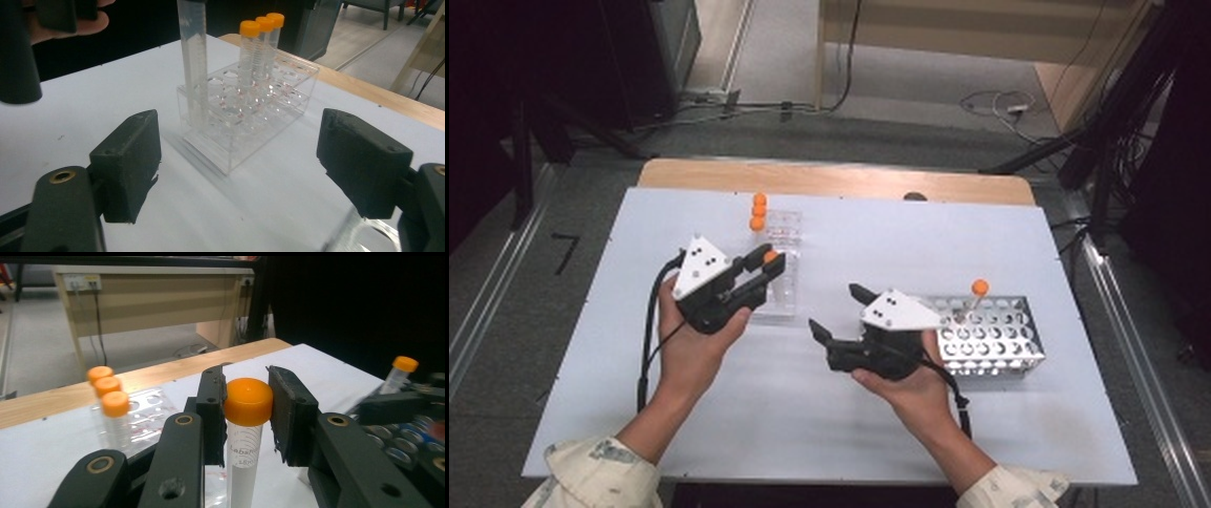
Give me the depth of the point at (194, 355). No need to be exact. Tell me briefly. Close to 2.0 m.
How much distance lies between the cap at pixel (247, 399) and the point at (310, 352), point to point? No need to be exact. Tell me briefly. Roughly 0.6 m in a straight line.
Give me the range from the camera to the cap at pixel (247, 399). No need to be exact. Tell me briefly. It's 0.1 m away.
What is the direct line distance between the point at (433, 399) and the point at (112, 283)? No need to be exact. Tell me briefly. Best guess: 1.5 m.
Of the point at (310, 352) and the point at (51, 297), which sits deeper in the scene? Tell me briefly. The point at (51, 297), by depth.
